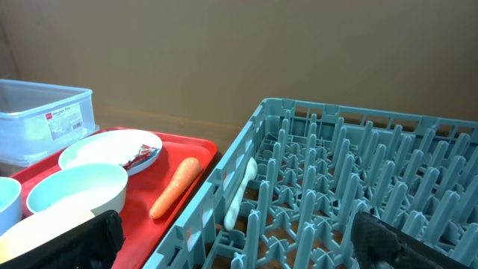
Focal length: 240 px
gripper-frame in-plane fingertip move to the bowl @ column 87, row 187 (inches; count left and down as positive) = [9.3, 6.3]
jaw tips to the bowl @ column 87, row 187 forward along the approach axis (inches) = 9.2
